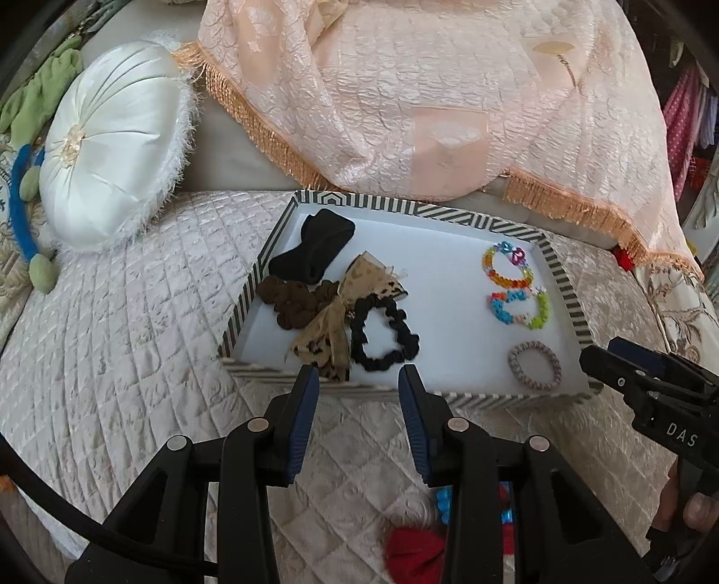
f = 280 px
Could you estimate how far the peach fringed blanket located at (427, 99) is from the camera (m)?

Roughly 0.281 meters.

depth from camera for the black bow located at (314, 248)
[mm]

Estimated at 242 millimeters.

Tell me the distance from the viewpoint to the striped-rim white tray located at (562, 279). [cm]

That's 26.3 centimeters.

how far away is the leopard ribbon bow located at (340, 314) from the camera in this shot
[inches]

Roughly 8.1 inches from the viewpoint.

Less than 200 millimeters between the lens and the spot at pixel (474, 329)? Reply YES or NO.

NO

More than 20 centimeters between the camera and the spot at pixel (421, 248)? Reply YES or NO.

YES

